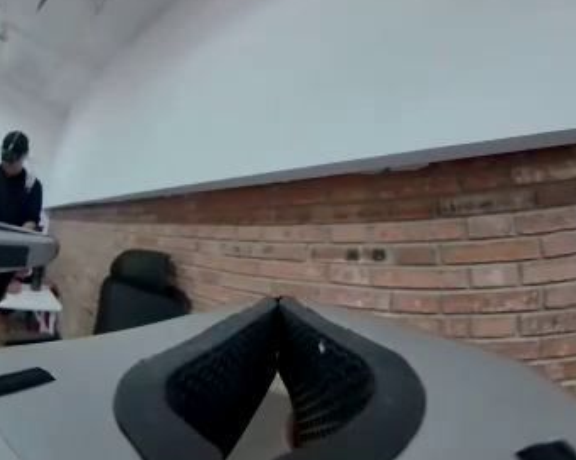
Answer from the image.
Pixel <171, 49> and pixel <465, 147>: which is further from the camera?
pixel <171, 49>
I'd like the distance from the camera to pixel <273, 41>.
794 mm
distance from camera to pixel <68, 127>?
2870 mm
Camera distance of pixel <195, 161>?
933 mm
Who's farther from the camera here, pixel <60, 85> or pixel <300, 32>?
pixel <60, 85>
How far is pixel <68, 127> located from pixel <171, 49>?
3024 mm
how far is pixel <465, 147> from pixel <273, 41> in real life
766 mm
